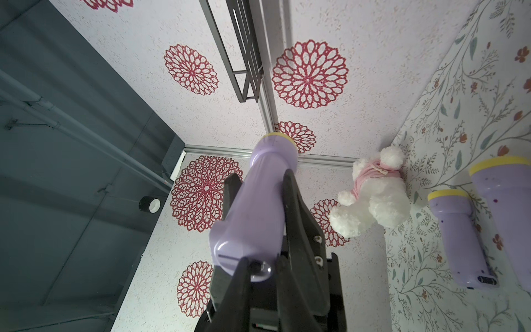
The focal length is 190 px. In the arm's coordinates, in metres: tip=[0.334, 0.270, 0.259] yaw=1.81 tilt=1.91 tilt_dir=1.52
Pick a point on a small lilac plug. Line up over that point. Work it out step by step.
Small lilac plug: at (263, 270)
Spot straight below the gripper: (265, 268)
Offset right in the picture: about -0.004 m
Offset up in the picture: about -0.002 m
Picture right, in the arm's axes = (cos(yaw), sin(yaw)) = (cos(1.81), sin(1.81)) = (-0.237, 0.972)
Picture up, in the arm's axes = (-sin(yaw), cos(yaw)) = (-0.972, -0.237)
Move = offset right * picture right + offset up * picture up = -0.004 * (-0.237, 0.972) + (-0.002) * (-0.972, -0.237) = (0.003, -0.003) m
Target = tip + move = (0.334, 0.270) + (0.003, -0.003) = (0.337, 0.267) m
Distance to move = sqrt(0.003^2 + (-0.003)^2) = 0.004 m
Already lined up (within 0.02 m)? 0.004 < 0.02, so yes
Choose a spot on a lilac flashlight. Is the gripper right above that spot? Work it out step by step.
Lilac flashlight: at (258, 201)
Spot straight below the gripper: (265, 268)
Offset right in the picture: about 0.017 m (measured parallel to the ground, though from here the point appears left of the landing spot)
Offset up in the picture: about -0.026 m (measured parallel to the ground, though from here the point appears above the landing spot)
Picture right, in the arm's axes = (cos(yaw), sin(yaw)) = (cos(1.81), sin(1.81)) = (-0.237, 0.972)
Picture up, in the arm's axes = (-sin(yaw), cos(yaw)) = (-0.972, -0.237)
Move = offset right * picture right + offset up * picture up = 0.017 * (-0.237, 0.972) + (-0.026) * (-0.972, -0.237) = (0.021, 0.023) m
Target = tip + move = (0.334, 0.270) + (0.021, 0.023) = (0.355, 0.293) m
Distance to move = sqrt(0.021^2 + 0.023^2) = 0.031 m
Lined up (within 0.02 m)? 0.031 >= 0.02, so no
